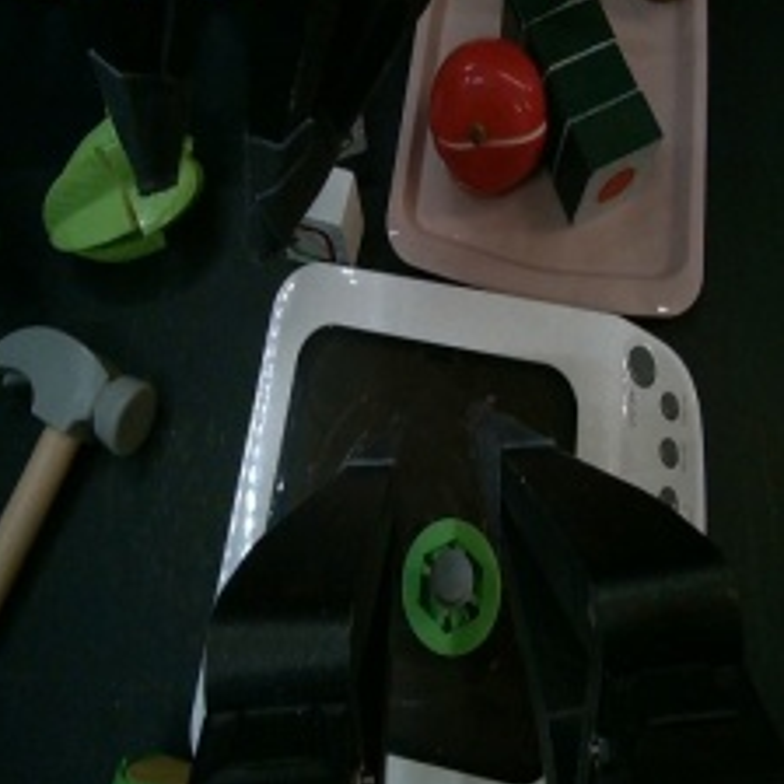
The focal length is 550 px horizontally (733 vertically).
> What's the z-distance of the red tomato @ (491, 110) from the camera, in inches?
9.4 in
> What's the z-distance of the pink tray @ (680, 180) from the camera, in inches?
10.7 in
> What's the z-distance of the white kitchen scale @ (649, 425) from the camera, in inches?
8.6 in
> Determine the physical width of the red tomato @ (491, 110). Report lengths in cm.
5.3 cm
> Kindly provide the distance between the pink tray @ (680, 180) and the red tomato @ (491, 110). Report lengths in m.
0.103 m
